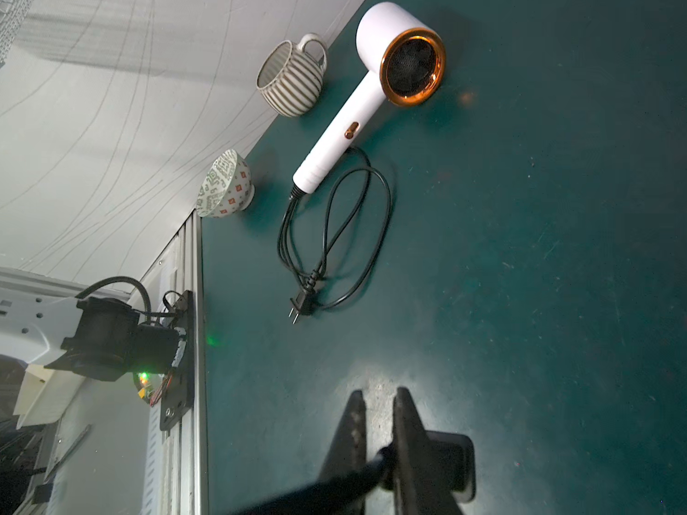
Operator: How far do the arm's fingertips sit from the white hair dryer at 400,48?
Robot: Looks like 33.9 centimeters.
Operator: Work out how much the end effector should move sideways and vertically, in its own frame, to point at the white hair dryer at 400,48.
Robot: The gripper should go 2.5 centimeters to the right and 10.5 centimeters up.
